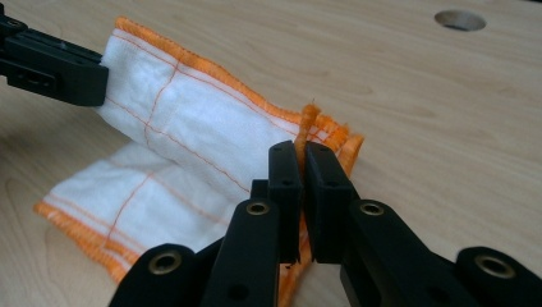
From the viewpoint of this photo, the cloth at pixel (x=192, y=120) is 126mm away.
From the camera's viewpoint, the farther of the point at (x=22, y=246) and the point at (x=255, y=152) is the point at (x=22, y=246).
The camera's distance to the point at (x=403, y=146) comes out to 189mm.
